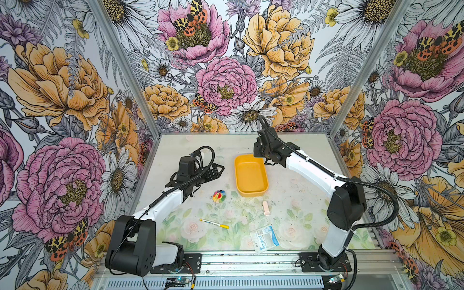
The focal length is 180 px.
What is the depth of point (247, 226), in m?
0.854
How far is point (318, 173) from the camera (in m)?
0.530
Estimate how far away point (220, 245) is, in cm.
80.5
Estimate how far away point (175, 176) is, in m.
0.697
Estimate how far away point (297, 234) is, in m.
0.834
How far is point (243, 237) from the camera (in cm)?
82.5
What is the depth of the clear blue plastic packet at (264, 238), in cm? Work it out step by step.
True size ≈ 11.0 cm
Edges: (252, 243), (275, 234)
Size in the image = √((275 − 252)² + (243 − 234)²) = 25 px
Distance from the camera = focal length × true size / size in the image = 180 × 11.0 / 25 = 79.2 cm
